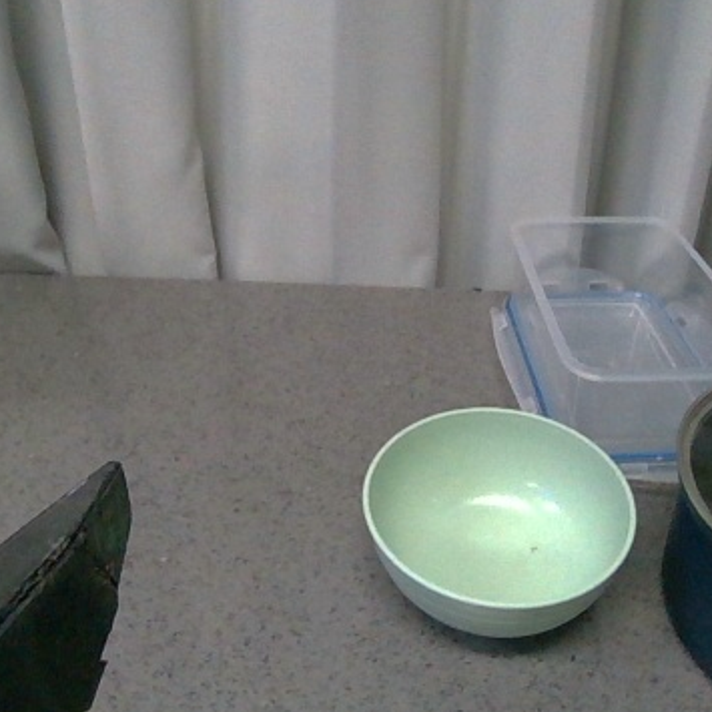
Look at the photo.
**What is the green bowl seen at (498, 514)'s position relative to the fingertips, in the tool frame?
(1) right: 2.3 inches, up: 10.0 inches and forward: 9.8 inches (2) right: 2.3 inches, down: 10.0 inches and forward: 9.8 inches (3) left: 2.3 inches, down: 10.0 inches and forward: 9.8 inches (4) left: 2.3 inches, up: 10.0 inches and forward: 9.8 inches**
2

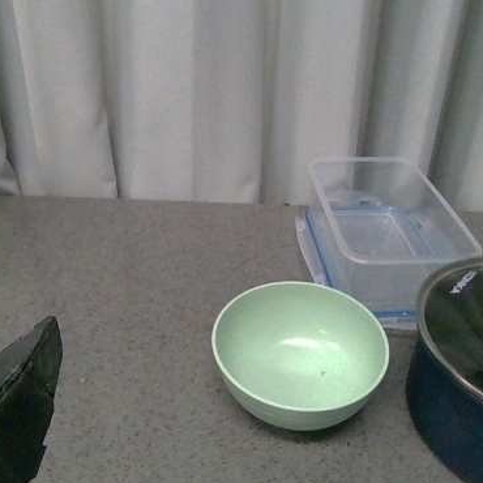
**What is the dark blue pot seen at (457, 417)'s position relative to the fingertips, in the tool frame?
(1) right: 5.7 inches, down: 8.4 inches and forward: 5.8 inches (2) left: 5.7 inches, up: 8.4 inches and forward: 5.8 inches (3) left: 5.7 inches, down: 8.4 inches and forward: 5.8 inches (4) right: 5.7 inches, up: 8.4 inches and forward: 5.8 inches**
1

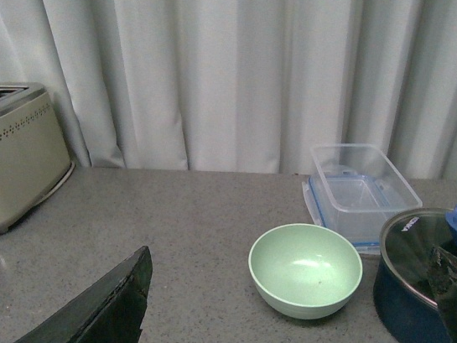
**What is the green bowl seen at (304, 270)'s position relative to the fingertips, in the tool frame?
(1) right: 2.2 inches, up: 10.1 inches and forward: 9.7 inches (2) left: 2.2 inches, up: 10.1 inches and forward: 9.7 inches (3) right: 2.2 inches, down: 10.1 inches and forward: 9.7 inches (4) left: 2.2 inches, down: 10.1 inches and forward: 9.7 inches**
3

